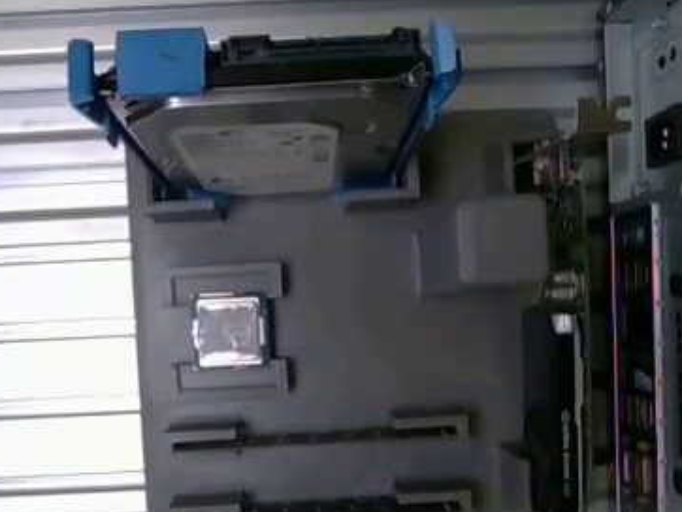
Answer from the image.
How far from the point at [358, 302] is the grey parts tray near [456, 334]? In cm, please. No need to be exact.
Around 5 cm, point to point.
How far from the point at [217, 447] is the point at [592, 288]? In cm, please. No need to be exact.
Around 21 cm, point to point.
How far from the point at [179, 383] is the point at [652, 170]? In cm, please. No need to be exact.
Around 25 cm, point to point.
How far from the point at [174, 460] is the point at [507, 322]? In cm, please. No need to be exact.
Around 18 cm, point to point.
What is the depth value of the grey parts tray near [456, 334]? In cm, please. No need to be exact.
The grey parts tray near [456, 334] sits about 37 cm away.
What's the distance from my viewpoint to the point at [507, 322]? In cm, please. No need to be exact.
The point at [507, 322] sits about 37 cm away.
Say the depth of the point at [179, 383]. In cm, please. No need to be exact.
Maybe 35 cm.
